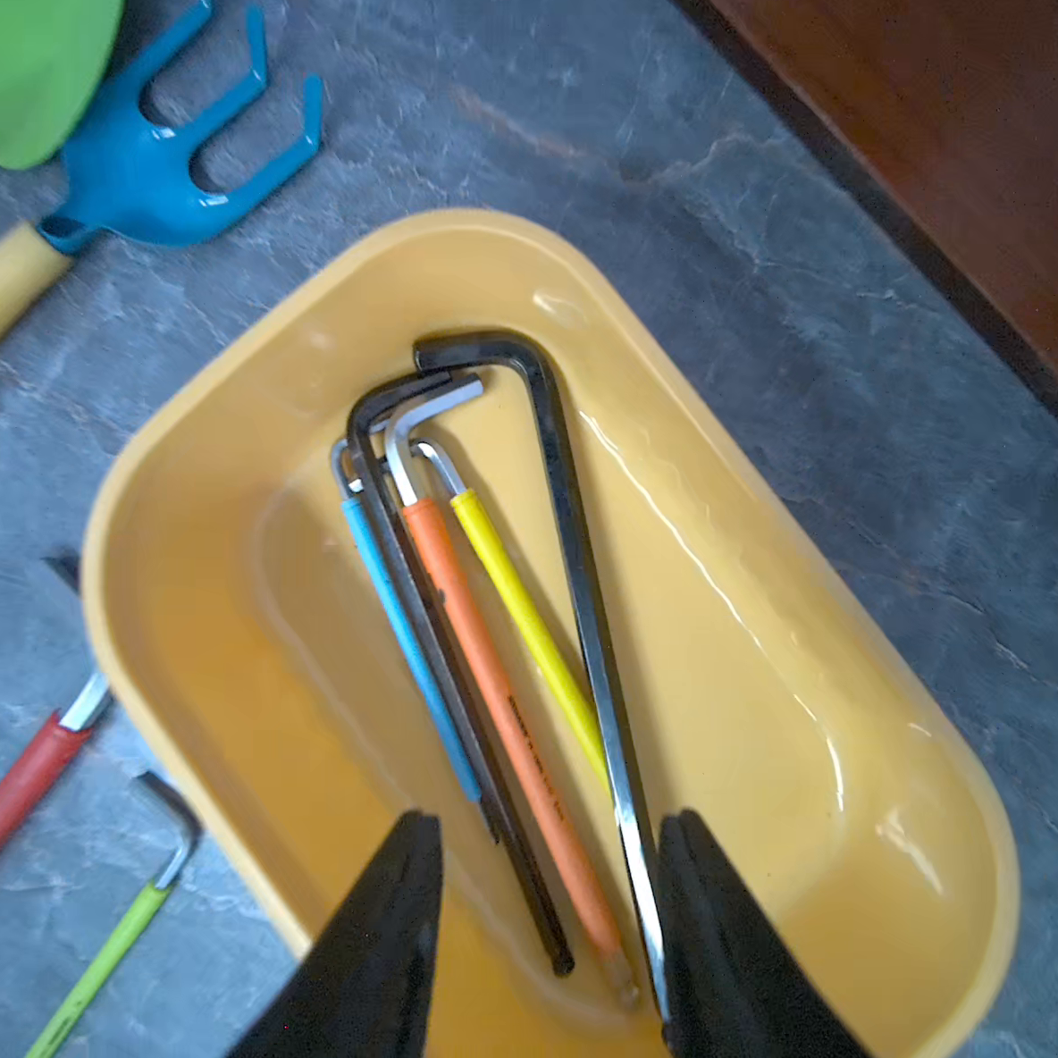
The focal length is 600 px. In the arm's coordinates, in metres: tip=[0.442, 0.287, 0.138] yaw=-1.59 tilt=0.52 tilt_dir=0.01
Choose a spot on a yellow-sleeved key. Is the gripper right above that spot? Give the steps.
Yellow-sleeved key: pixel (523, 617)
Spot straight below the gripper: (549, 688)
Gap right in the image: about -0.009 m
Gap up in the image: about 0.023 m
Image right, in the arm's axes = (cos(yaw), sin(yaw)) = (cos(-1.59), sin(-1.59)) = (-0.019, -1.000)
Image up, in the arm's axes = (-sin(yaw), cos(yaw)) = (1.000, -0.019)
Move = gap right * image right + gap up * image up = -0.009 * (-0.019, -1.000) + 0.023 * (1.000, -0.019) = (0.023, 0.009) m
New position = tip + move = (0.442, 0.287) + (0.023, 0.009) = (0.465, 0.296) m
Distance to move = sqrt(0.023^2 + 0.009^2) = 0.025 m
Lined up (within 0.02 m)? 0.025 >= 0.02, so no
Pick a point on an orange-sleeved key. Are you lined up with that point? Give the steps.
Orange-sleeved key: pixel (471, 628)
Spot straight below the gripper: (549, 688)
Gap right in the image: about -0.027 m
Gap up in the image: about 0.019 m
Image right, in the arm's axes = (cos(yaw), sin(yaw)) = (cos(-1.59), sin(-1.59)) = (-0.019, -1.000)
Image up, in the arm's axes = (-sin(yaw), cos(yaw)) = (1.000, -0.019)
Move = gap right * image right + gap up * image up = -0.027 * (-0.019, -1.000) + 0.019 * (1.000, -0.019) = (0.020, 0.027) m
New position = tip + move = (0.442, 0.287) + (0.020, 0.027) = (0.462, 0.314) m
Distance to move = sqrt(0.020^2 + 0.027^2) = 0.034 m
Lined up (within 0.02 m)? 0.034 >= 0.02, so no
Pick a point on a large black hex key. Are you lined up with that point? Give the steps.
Large black hex key: pixel (578, 579)
Spot straight below the gripper: (549, 688)
Gap right in the image: about 0.009 m
Gap up in the image: about 0.035 m
Image right, in the arm's axes = (cos(yaw), sin(yaw)) = (cos(-1.59), sin(-1.59)) = (-0.019, -1.000)
Image up, in the arm's axes = (-sin(yaw), cos(yaw)) = (1.000, -0.019)
Move = gap right * image right + gap up * image up = 0.009 * (-0.019, -1.000) + 0.035 * (1.000, -0.019) = (0.035, -0.010) m
New position = tip + move = (0.442, 0.287) + (0.035, -0.010) = (0.477, 0.277) m
Distance to move = sqrt(0.035^2 + (-0.010)^2) = 0.036 m
Lined up (within 0.02 m)? 0.036 >= 0.02, so no
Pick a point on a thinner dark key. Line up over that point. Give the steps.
Thinner dark key: pixel (543, 911)
Spot straight below the gripper: (549, 688)
Gap right in the image: about -0.002 m
Gap up in the image: about -0.071 m
Image right, in the arm's axes = (cos(yaw), sin(yaw)) = (cos(-1.59), sin(-1.59)) = (-0.019, -1.000)
Image up, in the arm's axes = (-sin(yaw), cos(yaw)) = (1.000, -0.019)
Move = gap right * image right + gap up * image up = -0.002 * (-0.019, -1.000) + (-0.071) * (1.000, -0.019) = (-0.071, 0.003) m
New position = tip + move = (0.442, 0.287) + (-0.071, 0.003) = (0.371, 0.290) m
Distance to move = sqrt((-0.071)^2 + 0.003^2) = 0.071 m
Lined up to begin with (within 0.02 m)? 0.071 >= 0.02, so no
